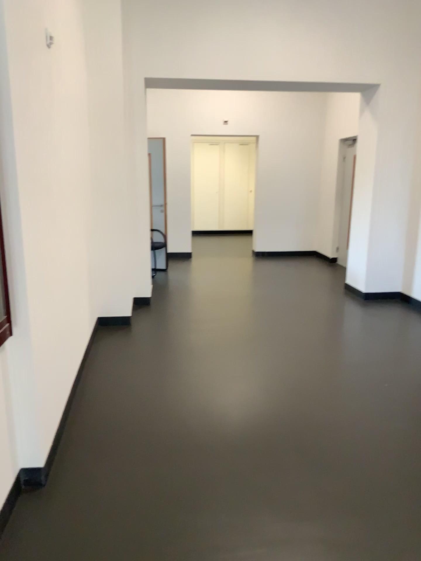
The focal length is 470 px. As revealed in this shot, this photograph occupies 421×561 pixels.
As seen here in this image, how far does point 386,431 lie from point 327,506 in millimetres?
794

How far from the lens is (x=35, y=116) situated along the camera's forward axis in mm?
2244

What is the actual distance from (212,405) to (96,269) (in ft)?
6.27

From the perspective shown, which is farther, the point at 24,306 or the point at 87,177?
the point at 87,177

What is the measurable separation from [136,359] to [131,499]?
165cm

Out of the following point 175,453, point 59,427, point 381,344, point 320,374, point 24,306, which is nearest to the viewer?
point 24,306

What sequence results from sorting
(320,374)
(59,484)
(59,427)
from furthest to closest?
(320,374) → (59,427) → (59,484)

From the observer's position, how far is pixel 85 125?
403 cm

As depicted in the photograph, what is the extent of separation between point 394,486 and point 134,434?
1404 mm

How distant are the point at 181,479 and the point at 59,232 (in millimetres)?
1594

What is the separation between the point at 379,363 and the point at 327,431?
3.98 feet

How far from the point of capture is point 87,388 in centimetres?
323

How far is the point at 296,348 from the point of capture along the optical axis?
4.01 m

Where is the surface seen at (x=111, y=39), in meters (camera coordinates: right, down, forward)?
(-0.85, -2.06, 4.00)

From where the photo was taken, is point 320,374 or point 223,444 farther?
point 320,374

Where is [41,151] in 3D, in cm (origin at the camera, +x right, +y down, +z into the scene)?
(-87, -65, 238)

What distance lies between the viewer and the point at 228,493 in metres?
2.19

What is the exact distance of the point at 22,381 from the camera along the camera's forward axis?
6.95 feet

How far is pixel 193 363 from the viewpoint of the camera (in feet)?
12.0

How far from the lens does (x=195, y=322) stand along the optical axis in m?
4.68

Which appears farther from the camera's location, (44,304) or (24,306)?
(44,304)

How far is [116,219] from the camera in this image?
4.37 metres

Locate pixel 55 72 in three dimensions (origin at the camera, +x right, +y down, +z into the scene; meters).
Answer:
(-0.92, -1.21, 2.72)
